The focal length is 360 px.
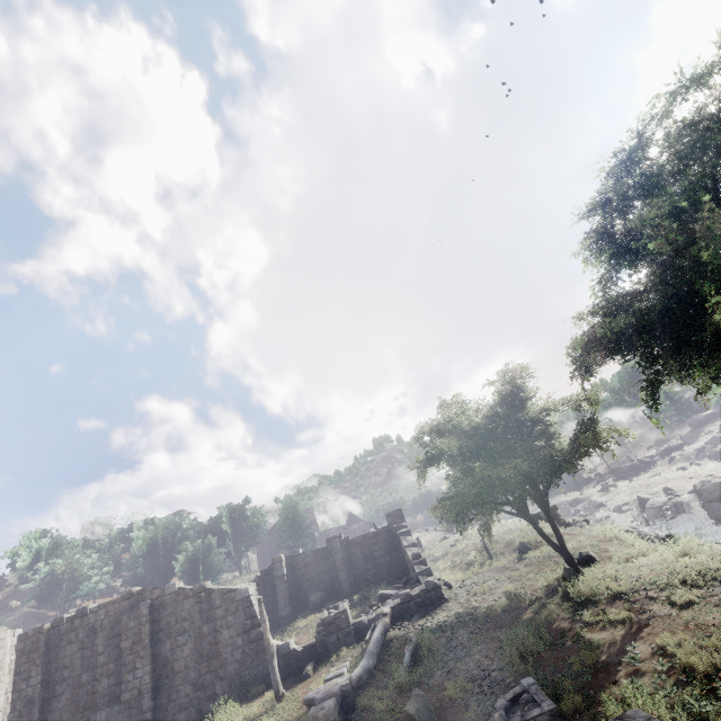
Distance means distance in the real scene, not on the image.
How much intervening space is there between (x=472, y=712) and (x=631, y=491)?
6306cm

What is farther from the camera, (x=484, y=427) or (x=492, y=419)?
(x=492, y=419)

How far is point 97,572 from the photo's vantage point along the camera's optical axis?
226ft

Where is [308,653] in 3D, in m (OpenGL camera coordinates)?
(-2.45, -13.74, -16.88)

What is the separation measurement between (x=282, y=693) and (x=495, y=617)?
893cm

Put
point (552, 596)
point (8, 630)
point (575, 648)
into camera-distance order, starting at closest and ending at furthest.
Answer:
1. point (575, 648)
2. point (552, 596)
3. point (8, 630)

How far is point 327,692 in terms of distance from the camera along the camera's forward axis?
1172 centimetres

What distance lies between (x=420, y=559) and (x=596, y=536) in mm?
10966

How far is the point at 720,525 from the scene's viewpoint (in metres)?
36.6

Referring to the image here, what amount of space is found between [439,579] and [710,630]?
12.5m

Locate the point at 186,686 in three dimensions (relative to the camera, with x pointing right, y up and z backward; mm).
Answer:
(-8004, -14998, -16578)

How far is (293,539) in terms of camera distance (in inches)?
1689

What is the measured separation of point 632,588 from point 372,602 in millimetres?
13414

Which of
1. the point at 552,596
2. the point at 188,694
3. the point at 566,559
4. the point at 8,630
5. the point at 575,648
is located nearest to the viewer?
the point at 575,648

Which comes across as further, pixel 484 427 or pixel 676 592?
pixel 484 427

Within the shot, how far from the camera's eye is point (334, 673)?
45.3ft

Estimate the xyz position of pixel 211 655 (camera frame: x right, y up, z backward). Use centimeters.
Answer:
(-708, -1398, -1711)

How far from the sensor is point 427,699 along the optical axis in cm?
983

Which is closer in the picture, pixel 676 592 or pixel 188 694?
pixel 676 592

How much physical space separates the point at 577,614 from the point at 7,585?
114823 millimetres

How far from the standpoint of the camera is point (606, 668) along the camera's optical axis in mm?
8969

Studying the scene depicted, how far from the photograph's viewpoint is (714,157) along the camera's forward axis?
876 centimetres

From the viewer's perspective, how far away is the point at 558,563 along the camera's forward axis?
1816 centimetres
